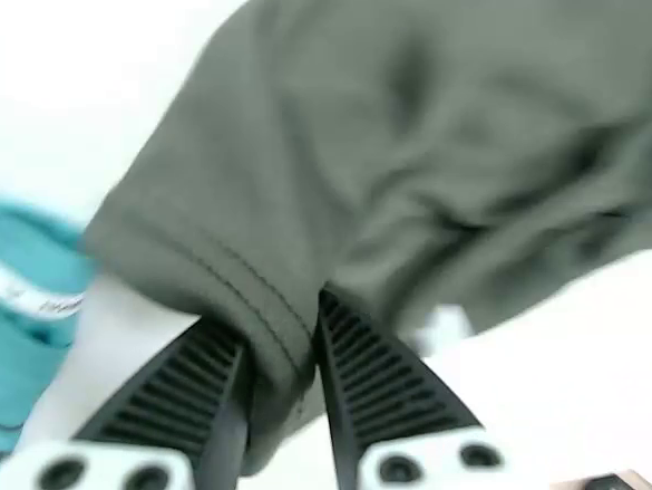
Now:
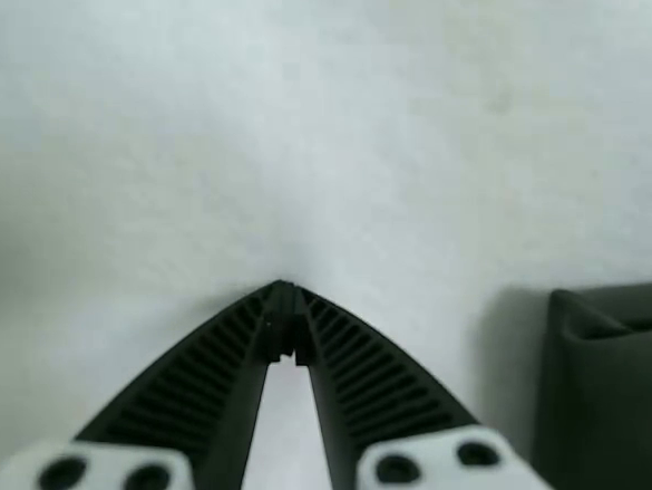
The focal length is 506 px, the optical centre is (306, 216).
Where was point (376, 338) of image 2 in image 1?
on the gripper
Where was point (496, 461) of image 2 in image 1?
on the gripper
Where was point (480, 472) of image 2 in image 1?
on the gripper
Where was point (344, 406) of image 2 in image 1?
on the gripper
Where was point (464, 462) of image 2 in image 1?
on the gripper
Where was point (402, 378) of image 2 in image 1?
on the gripper
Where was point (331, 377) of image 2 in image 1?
on the gripper
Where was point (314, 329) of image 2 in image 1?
on the gripper
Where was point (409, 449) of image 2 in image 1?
on the gripper
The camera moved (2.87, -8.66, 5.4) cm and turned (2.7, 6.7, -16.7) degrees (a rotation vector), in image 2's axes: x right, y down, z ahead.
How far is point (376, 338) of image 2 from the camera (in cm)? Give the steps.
Same point in image 1: it moves with the camera, so can't triangulate
Estimated depth ≈ 10.3 cm
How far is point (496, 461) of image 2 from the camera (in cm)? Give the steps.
Same point in image 1: it moves with the camera, so can't triangulate
Estimated depth ≈ 7.5 cm
